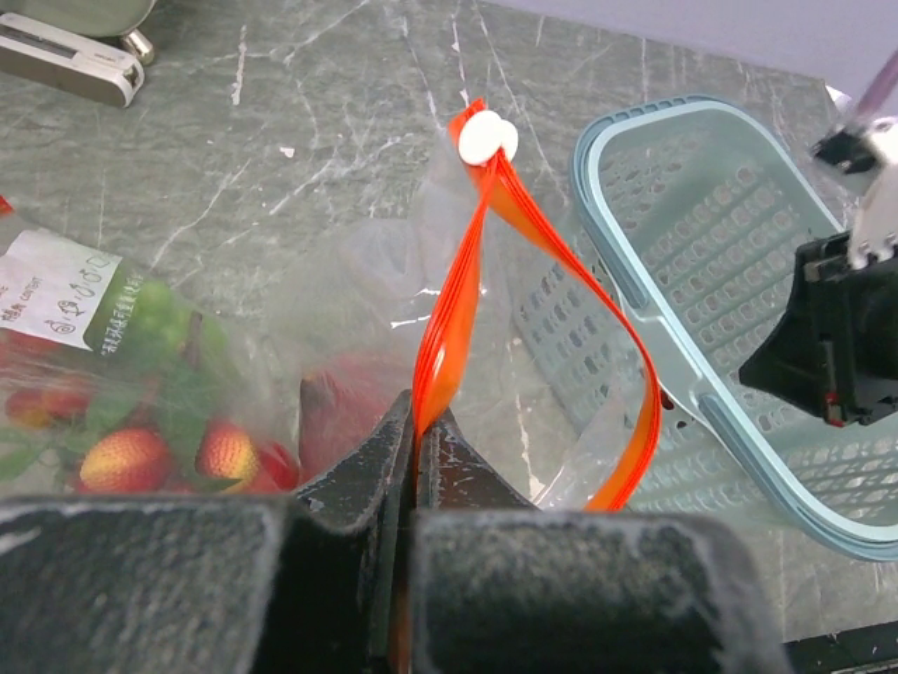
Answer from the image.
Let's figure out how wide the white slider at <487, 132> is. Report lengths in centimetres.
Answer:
1.7
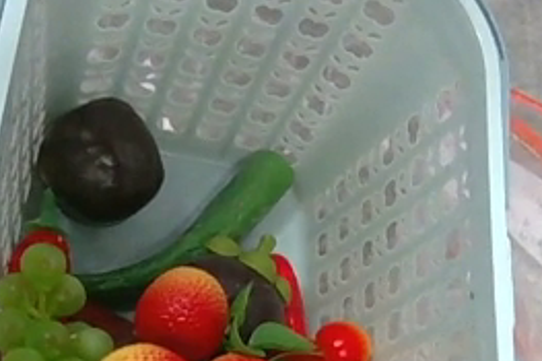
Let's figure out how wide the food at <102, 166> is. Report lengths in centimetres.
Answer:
5.4
